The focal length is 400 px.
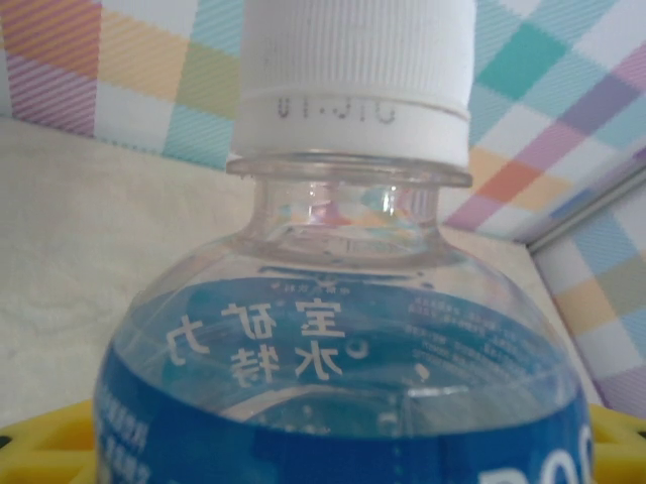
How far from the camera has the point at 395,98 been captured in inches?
3.09

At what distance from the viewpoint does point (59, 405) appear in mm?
336

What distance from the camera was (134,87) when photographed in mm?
474

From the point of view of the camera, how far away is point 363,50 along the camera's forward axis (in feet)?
0.250

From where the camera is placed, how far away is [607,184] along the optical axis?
741 millimetres

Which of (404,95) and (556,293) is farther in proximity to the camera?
(556,293)

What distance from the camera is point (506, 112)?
576mm

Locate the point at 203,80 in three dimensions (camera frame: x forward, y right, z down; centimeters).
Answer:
(47.8, -13.8, -19.8)

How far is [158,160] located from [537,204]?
2.266 ft

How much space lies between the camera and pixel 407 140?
0.266ft

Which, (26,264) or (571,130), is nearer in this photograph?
(26,264)

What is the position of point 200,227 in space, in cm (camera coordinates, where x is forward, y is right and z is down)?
(50.6, -14.9, -2.0)

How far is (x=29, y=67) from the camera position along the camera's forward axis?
0.438m

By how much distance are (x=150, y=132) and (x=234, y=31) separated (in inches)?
7.18

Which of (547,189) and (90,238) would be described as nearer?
(90,238)

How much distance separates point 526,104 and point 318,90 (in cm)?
60.0

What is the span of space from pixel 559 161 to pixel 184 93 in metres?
0.617
